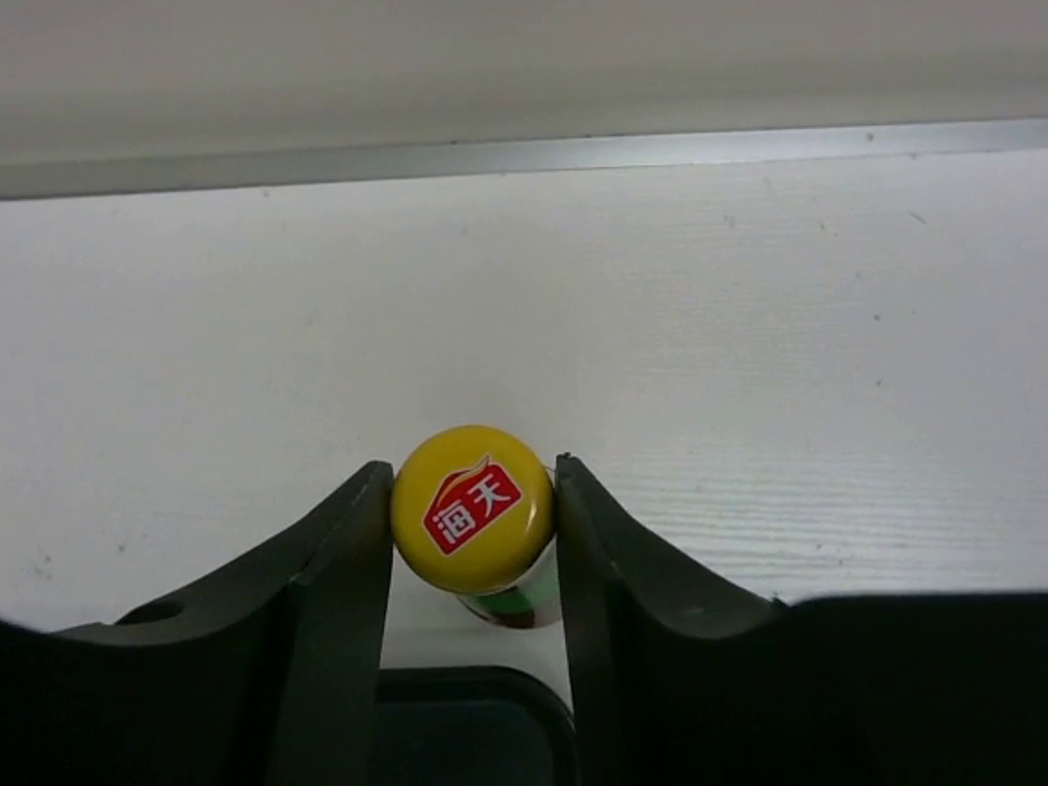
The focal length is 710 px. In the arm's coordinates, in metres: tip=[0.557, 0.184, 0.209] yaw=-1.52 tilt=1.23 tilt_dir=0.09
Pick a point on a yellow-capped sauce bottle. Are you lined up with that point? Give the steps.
Yellow-capped sauce bottle: pixel (472, 492)
Where the gripper would land if it went straight down: (474, 478)
Error right in the picture: about 0.002 m
Error up in the picture: about -0.005 m
Picture right, in the arm's axes = (cos(yaw), sin(yaw)) = (cos(-1.52), sin(-1.52)) = (0.051, -0.999)
Picture up, in the arm's axes = (-sin(yaw), cos(yaw)) = (0.999, 0.051)
Move = error right * picture right + error up * picture up = 0.002 * (0.051, -0.999) + (-0.005) * (0.999, 0.051) = (-0.005, -0.002) m
Target = tip + move = (0.557, 0.184) + (-0.005, -0.002) = (0.552, 0.182) m
Distance to move = sqrt((-0.005)^2 + (-0.002)^2) = 0.005 m
Lined up (within 0.02 m)? 0.005 < 0.02, so yes
